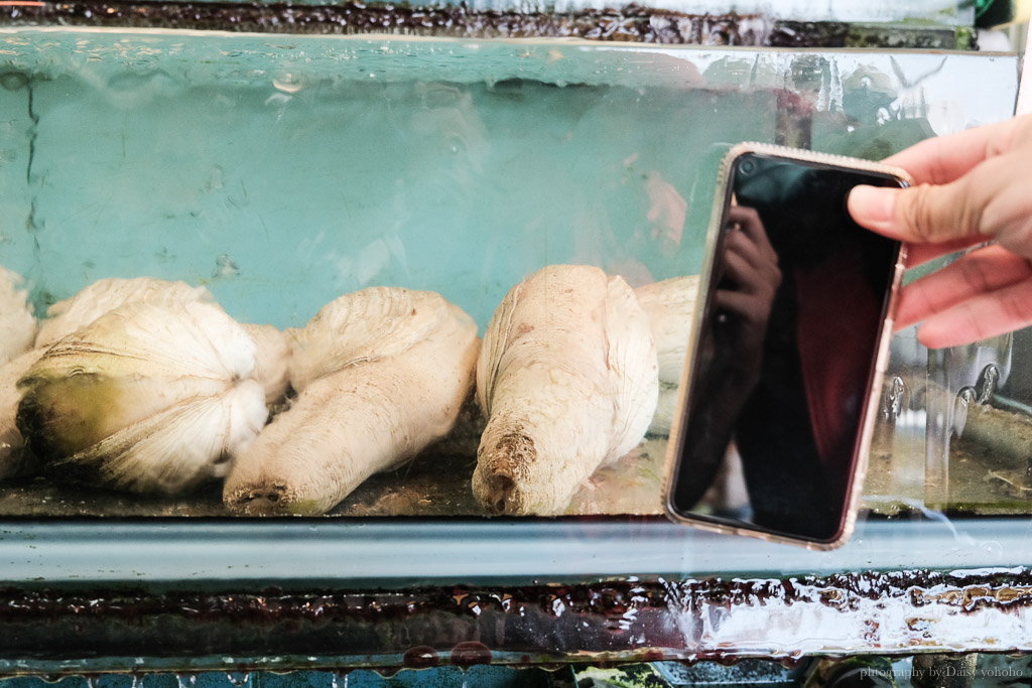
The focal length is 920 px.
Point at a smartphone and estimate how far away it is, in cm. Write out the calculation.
Pixel: (783, 351)
Endpoints: (762, 536), (811, 153)
Span in the image = √((811 - 762)² + (536 - 153)²) = 386 px
Physical span ≈ 15.3 cm
Distance from the camera = focal length × physical span / span in the image = 920 × 15.3 / 386 = 36.5 cm
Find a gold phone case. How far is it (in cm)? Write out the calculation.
Pixel: (697, 325)
Endpoints: (772, 539), (797, 148)
Span in the image = √((797 - 772)² + (539 - 148)²) = 392 px
Physical span ≈ 15.5 cm
Distance from the camera = focal length × physical span / span in the image = 920 × 15.5 / 392 = 36.4 cm
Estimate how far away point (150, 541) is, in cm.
40.0
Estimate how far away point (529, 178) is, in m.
0.45
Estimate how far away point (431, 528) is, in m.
0.41
